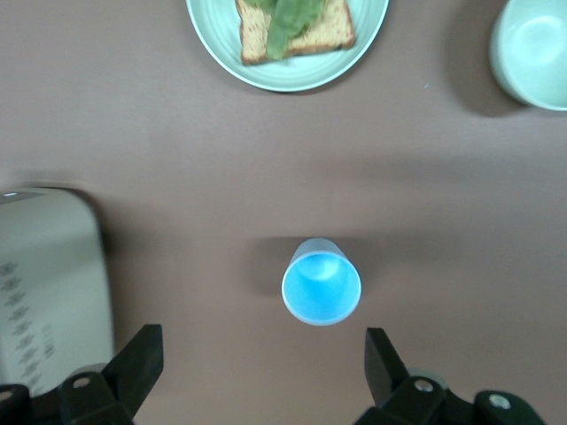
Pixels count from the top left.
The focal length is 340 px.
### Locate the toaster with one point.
49,283

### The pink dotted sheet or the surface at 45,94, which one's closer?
I can't tell, because I don't see any pink dotted sheet.

